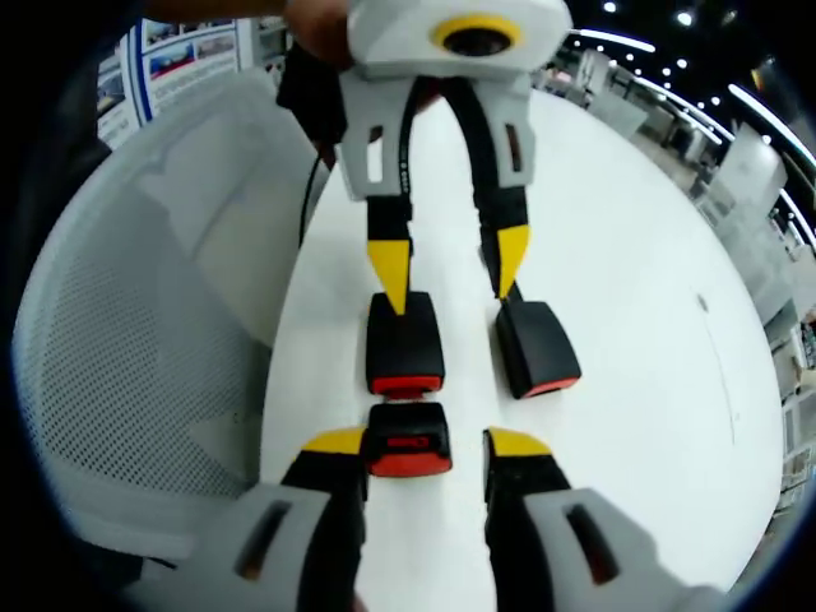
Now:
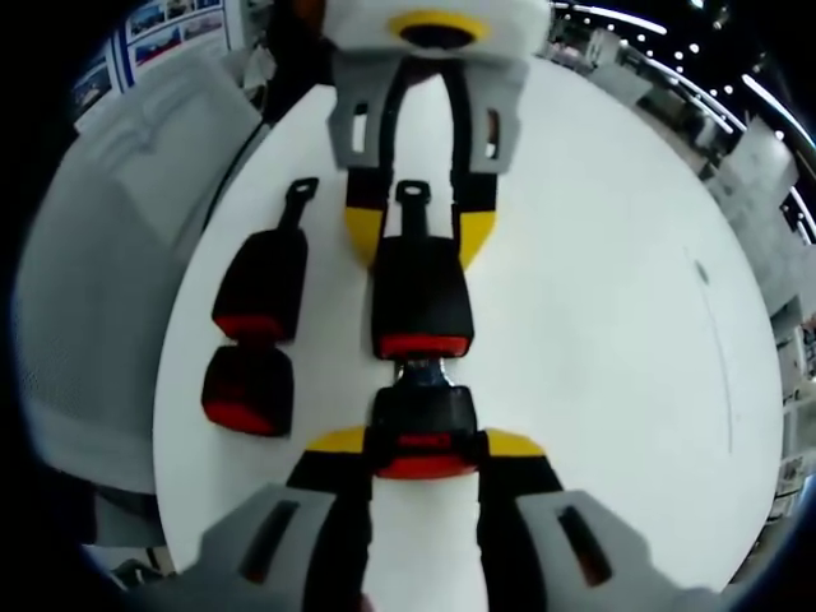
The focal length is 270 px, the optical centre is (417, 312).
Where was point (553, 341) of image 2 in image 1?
[610, 373]
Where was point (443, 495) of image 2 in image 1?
hidden
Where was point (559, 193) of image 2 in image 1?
[597, 250]
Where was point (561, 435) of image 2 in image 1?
[621, 438]
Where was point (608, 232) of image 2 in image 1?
[634, 282]
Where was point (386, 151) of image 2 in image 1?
moved
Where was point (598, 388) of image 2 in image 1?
[639, 403]
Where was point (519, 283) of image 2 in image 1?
[585, 333]
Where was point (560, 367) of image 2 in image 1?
[616, 391]
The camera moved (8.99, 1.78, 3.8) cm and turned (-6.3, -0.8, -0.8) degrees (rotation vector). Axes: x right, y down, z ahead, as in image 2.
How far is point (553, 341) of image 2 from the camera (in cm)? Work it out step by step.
Match in image 1: (610, 373)
Lens distortion: too large to triangulate
Depth ≈ 16.2 cm
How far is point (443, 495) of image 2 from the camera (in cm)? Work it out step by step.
Match in image 1: hidden, so can't triangulate
Depth ≈ 11.9 cm
